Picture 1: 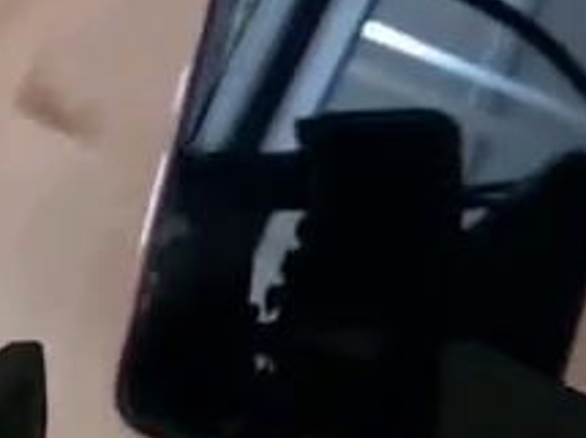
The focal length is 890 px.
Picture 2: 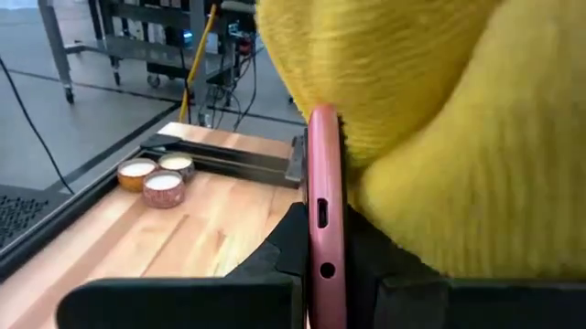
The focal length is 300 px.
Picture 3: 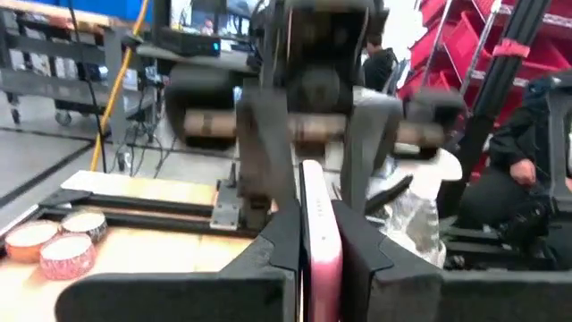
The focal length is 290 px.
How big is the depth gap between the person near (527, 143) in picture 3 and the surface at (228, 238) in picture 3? The camera's distance to the person near (527, 143) in picture 3 is greater than its distance to the surface at (228, 238) in picture 3 by 64.3 centimeters.
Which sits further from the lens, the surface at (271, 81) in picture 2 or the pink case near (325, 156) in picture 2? In terms of distance to the camera, between the pink case near (325, 156) in picture 2 and the surface at (271, 81) in picture 2 the larger belongs to the surface at (271, 81) in picture 2.
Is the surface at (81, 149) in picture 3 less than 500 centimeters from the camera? Yes.
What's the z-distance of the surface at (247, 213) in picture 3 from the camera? In camera coordinates, the surface at (247, 213) in picture 3 has a depth of 53.4 centimeters.
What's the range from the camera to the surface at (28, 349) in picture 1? The distance from the camera to the surface at (28, 349) in picture 1 is 9.9 centimeters.
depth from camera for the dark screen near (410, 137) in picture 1 The z-distance from the camera to the dark screen near (410, 137) in picture 1 is 15.7 centimeters.
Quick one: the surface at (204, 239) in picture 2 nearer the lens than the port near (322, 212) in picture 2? No.
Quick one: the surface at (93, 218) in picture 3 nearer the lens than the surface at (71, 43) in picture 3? Yes.
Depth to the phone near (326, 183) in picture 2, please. The phone near (326, 183) in picture 2 has a depth from the camera of 8.3 centimeters.
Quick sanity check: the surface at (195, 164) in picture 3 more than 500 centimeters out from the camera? No.
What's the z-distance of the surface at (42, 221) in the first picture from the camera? Along the camera's viewing axis, the surface at (42, 221) in the first picture is 16.6 centimeters out.
